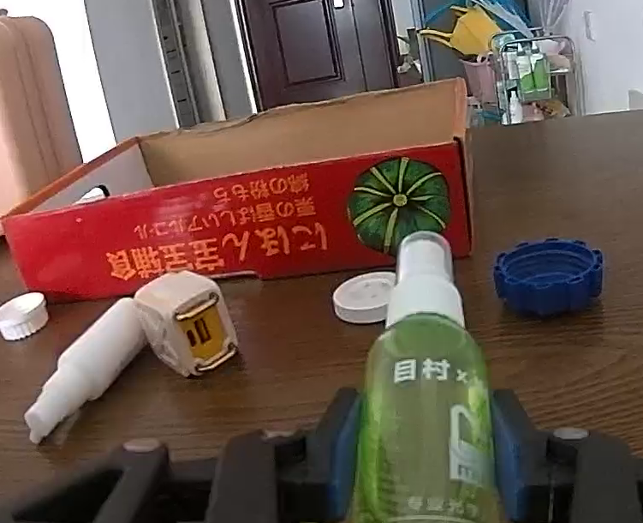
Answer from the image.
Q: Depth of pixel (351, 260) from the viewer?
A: about 37.7 centimeters
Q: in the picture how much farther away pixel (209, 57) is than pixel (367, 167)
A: about 370.4 centimeters
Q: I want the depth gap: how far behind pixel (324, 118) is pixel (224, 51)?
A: about 384.5 centimeters
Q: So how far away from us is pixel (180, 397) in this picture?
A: about 29.5 centimeters
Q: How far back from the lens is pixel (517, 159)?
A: about 52.0 centimeters
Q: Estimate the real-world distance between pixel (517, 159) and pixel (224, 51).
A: about 423.8 centimeters
